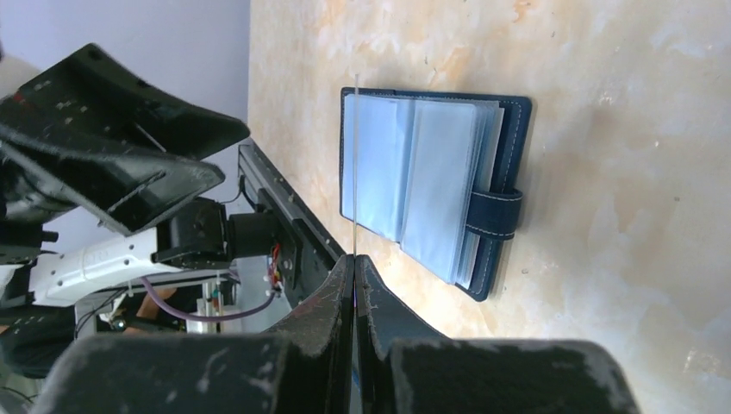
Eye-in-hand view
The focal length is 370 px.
**Let me know the depth of the surface at 619,110. (in meters) Reply in plain English.**
Approximately 0.135 metres.

**Tell me if the surface at 519,289 is beyond 0.3 metres from the camera. (Y/N)**
N.

**hey which is further back, the surface at 100,24 or the surface at 640,253
Reply in plain English.**
The surface at 100,24 sits farther back.

